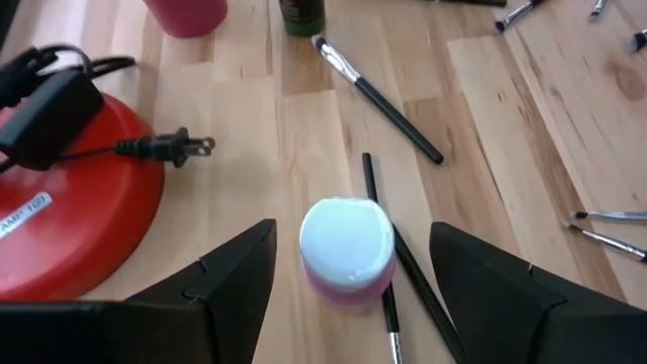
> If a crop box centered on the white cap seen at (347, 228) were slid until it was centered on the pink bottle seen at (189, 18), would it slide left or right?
left
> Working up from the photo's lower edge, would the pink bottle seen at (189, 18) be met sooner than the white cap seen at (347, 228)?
no
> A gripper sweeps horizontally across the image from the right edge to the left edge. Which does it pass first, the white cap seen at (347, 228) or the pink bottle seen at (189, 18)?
the white cap
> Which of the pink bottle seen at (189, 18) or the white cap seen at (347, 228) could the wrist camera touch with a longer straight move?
the pink bottle
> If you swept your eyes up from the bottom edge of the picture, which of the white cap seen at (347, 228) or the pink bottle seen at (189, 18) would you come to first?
the white cap
